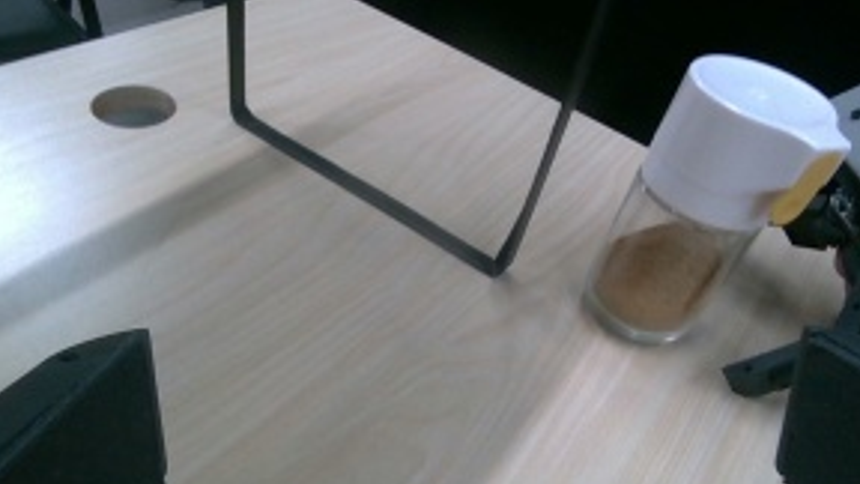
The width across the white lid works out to 6 cm.
